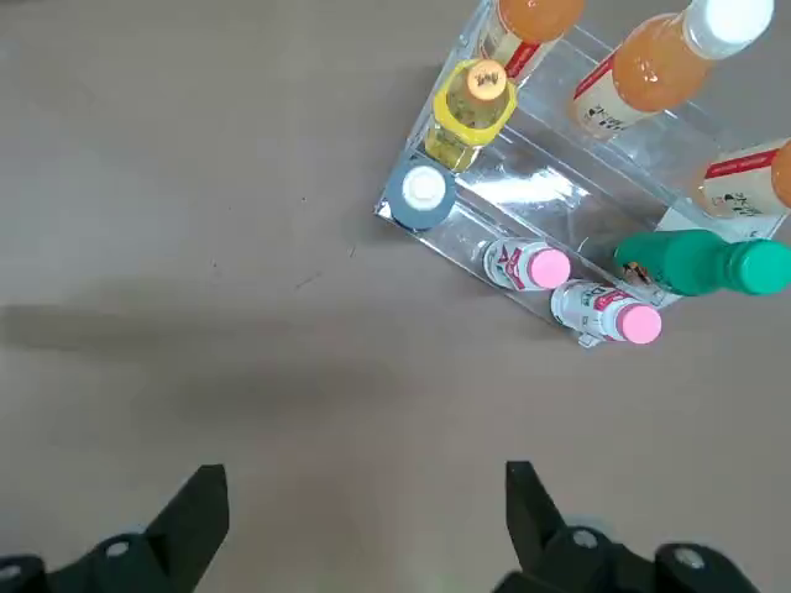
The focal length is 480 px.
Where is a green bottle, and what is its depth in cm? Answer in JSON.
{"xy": [690, 262], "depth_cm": 43.5}
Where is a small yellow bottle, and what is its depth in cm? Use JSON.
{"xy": [476, 99], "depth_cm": 34.5}
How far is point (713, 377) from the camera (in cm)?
67.9
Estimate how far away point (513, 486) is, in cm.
12.8
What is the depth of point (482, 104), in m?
0.351
